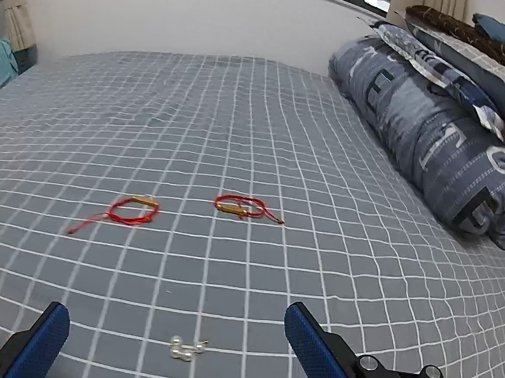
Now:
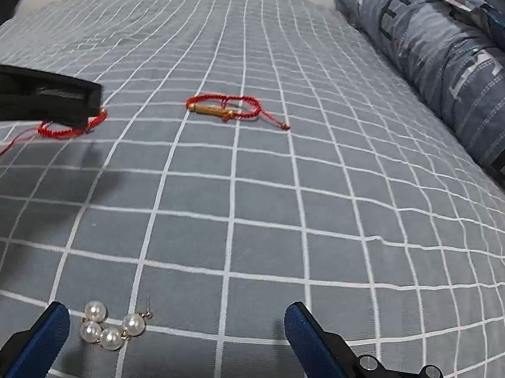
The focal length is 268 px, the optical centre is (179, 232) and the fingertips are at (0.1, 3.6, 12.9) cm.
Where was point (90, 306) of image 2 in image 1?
[173, 338]
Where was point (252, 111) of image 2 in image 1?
[258, 212]
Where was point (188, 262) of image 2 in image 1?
[225, 313]
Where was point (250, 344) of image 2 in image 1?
[267, 356]
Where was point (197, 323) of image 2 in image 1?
[233, 345]
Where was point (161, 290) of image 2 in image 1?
[212, 328]
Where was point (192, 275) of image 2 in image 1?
[228, 320]
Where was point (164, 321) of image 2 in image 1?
[215, 345]
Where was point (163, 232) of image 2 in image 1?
[210, 297]
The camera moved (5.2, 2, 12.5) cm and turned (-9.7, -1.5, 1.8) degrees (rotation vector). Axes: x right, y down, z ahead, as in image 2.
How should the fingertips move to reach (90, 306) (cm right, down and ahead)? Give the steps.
Match in image 1: (173, 338)
Lens distortion: small
Corrected for the turn = (173, 338) rotated by (9.7, 1.5, -1.8) degrees = (183, 288)
Shift in x = 183 - 90 = 93 px
Pixels from centre = 183 - 179 = 4 px
Depth = (focal length * move right - pixels from centre * move ahead) / shift = (268 * 5.2 - 4 * 12.5) / 93 = (1393.6 - 50) / 93 = 1343.6 / 93 = 14.4 cm
Right of the camera ≈ -5.1 cm
Down from the camera ≈ 4.3 cm
Offset = (right, down, depth) - fingertips = (-5.1, 4.3, 14.4) - (0.1, 3.6, 12.9) = (-5.2, 0.7, 1.5) cm
Is that point where the fingertips would close? no
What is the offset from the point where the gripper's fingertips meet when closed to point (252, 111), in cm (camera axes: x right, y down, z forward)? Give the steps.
Match in image 1: (258, 212)
Lens distortion: too large to triangulate
Depth by eye ≈ 23.2 cm
Right of the camera ≈ 6.9 cm
Down from the camera ≈ -11.5 cm
Offset = (right, down, depth) - fingertips = (6.9, -11.5, 23.2) - (0.1, 3.6, 12.9) = (6.8, -15.1, 10.3) cm
Is that point where the fingertips would close? no
